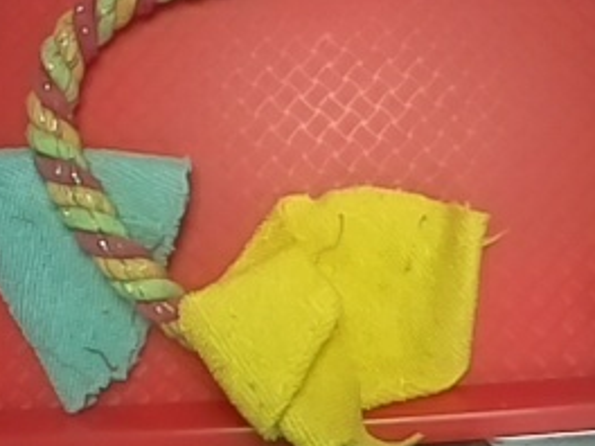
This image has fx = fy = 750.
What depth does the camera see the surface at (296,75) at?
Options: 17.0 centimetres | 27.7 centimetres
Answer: 27.7 centimetres
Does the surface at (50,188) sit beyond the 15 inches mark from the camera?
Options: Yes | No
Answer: No
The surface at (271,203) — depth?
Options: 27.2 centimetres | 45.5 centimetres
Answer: 27.2 centimetres
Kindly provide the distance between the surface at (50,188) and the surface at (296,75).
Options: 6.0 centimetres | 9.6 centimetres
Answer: 9.6 centimetres
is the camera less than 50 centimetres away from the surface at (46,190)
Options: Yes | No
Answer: Yes
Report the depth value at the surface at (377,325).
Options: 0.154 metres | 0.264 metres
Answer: 0.264 metres
